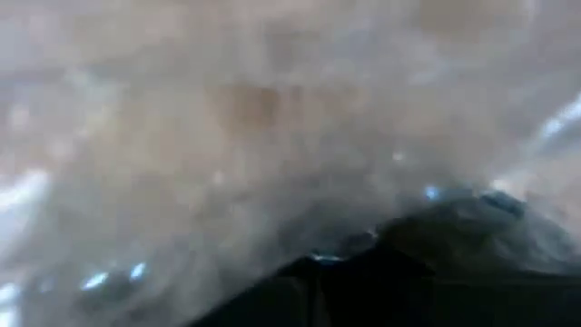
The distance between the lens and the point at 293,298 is 3.5 centimetres.
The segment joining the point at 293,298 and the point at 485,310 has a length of 2.3 centimetres.
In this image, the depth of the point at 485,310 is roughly 3.5 centimetres.
